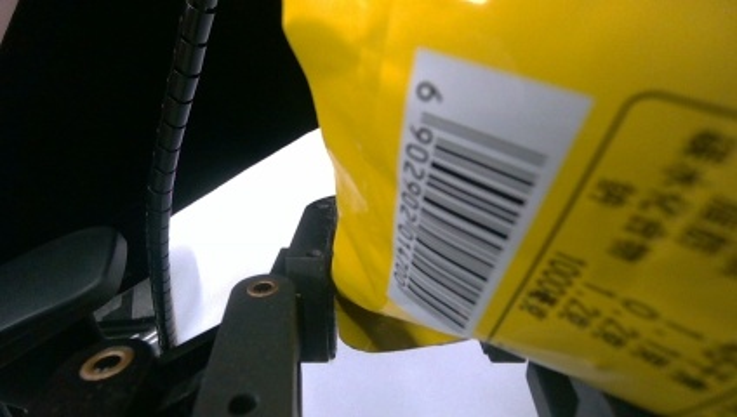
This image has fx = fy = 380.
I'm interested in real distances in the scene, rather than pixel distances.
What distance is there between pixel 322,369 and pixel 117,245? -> 19.4 cm
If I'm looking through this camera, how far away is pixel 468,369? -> 19.7 cm
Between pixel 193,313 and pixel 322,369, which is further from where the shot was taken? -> pixel 193,313
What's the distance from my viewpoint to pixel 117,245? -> 29.4 cm
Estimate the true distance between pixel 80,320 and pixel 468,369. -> 28.4 cm
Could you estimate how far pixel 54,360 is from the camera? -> 27.9 cm
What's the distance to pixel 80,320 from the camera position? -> 28.4 cm
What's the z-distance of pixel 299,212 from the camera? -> 32.8 cm
